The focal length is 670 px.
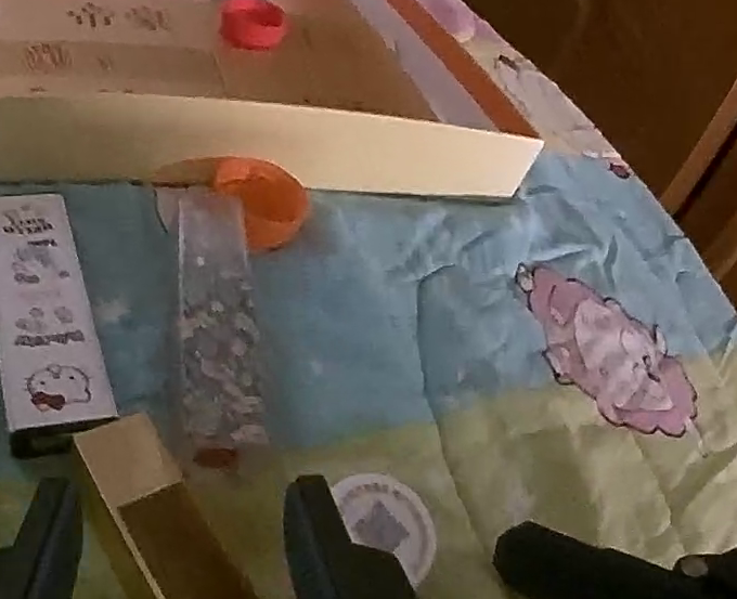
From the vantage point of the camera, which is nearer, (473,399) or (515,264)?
(473,399)

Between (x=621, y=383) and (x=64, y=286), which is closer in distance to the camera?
(x=64, y=286)

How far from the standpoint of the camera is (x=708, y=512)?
20.4cm

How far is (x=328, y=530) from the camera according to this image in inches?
4.02

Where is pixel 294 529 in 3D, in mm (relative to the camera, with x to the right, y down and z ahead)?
(-12, 39, 109)

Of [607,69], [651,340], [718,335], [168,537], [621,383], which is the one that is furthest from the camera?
[607,69]

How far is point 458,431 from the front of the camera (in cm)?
18.2

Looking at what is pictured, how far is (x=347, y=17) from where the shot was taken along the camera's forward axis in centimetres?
34.7

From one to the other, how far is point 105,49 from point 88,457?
0.19m

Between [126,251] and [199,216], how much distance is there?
24 millimetres

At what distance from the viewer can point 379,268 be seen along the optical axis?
21.4 cm

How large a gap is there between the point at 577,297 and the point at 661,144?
466 millimetres

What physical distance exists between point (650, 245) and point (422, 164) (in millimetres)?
146

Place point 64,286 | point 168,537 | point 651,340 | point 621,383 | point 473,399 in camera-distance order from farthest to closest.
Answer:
point 651,340
point 621,383
point 473,399
point 64,286
point 168,537

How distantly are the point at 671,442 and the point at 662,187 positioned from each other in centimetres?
48.5

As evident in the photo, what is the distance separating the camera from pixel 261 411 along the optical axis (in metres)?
0.14

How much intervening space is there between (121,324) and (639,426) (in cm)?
17.3

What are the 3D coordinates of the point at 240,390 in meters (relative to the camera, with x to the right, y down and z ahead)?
(-0.028, 0.020, 0.144)

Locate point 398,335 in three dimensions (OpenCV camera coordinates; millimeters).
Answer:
(9, 11, 198)

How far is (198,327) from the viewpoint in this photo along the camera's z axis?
151 mm

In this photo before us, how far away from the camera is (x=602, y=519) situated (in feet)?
0.60

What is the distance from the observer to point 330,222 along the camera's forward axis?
8.62 inches

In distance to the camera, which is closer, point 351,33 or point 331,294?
point 331,294
